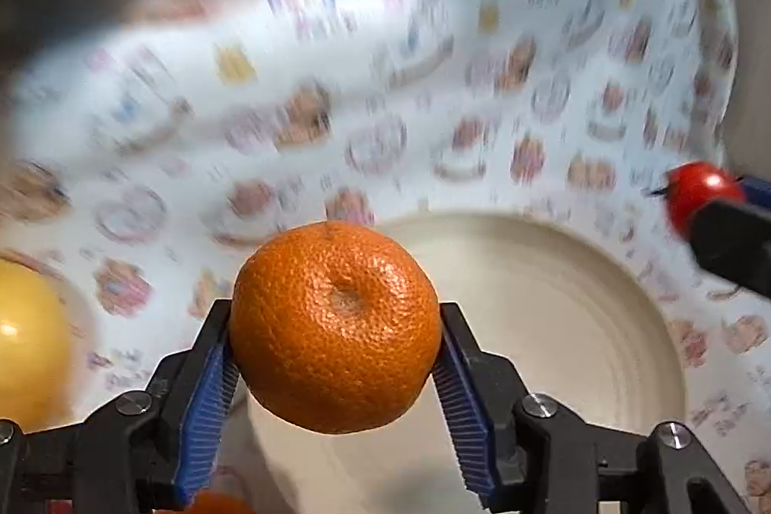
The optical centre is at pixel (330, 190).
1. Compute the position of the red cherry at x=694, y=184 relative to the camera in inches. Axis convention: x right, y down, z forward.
(3.7, 0.0, 3.8)
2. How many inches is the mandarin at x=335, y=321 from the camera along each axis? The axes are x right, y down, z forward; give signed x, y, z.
(0.0, 1.1, 3.7)
